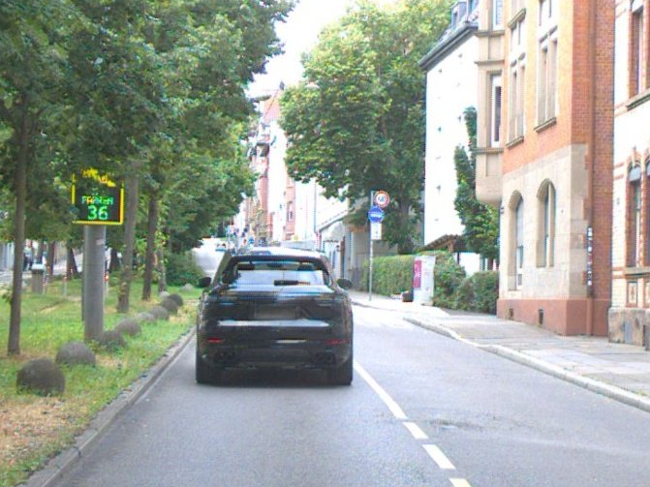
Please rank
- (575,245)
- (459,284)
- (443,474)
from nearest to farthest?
(443,474), (575,245), (459,284)

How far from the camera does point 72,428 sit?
1287cm

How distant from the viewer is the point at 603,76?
3511cm

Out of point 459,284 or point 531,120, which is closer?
point 531,120

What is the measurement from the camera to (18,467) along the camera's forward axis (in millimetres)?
10724

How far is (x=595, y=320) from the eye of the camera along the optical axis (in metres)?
34.8

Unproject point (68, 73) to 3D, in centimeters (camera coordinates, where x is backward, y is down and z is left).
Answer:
(-2086, -216, 340)

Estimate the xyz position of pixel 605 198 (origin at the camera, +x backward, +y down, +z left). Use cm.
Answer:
(-3497, -96, -630)

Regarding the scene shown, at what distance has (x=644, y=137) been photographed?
29.6 meters

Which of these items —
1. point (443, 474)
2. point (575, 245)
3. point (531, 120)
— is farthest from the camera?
point (531, 120)

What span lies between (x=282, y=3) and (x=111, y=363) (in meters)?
16.4

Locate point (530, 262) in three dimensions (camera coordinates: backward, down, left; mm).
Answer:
(-39914, 477, -5258)

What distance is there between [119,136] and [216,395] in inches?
213

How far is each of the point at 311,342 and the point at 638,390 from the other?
403 cm

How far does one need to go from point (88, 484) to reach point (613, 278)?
25.5 m

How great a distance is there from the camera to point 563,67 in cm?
3622

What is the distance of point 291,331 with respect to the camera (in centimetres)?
1838

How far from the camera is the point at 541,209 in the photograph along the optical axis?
128 feet

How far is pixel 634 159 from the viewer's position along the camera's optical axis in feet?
99.4

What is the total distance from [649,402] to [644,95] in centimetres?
1251

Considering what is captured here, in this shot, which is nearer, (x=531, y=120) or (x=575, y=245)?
(x=575, y=245)

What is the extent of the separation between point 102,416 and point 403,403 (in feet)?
14.2
